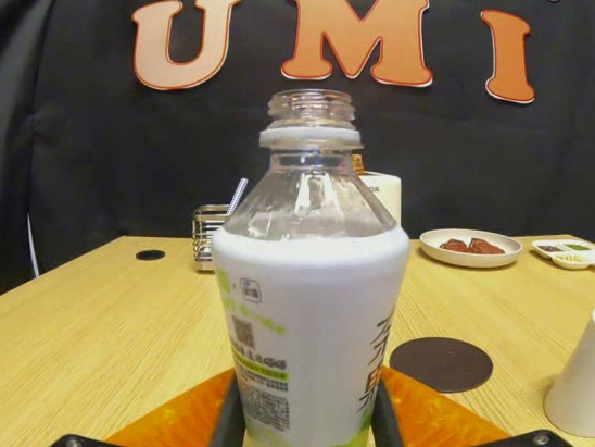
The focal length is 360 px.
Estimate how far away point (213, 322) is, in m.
0.346
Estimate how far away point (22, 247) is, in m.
0.670
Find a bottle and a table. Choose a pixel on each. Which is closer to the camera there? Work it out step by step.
Bottle: pixel (308, 327), depth ≈ 8.8 cm
Table: pixel (61, 349), depth ≈ 25.0 cm
Comparison: 8.8 < 25.0
Closer: bottle
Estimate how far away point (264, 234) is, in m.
0.088
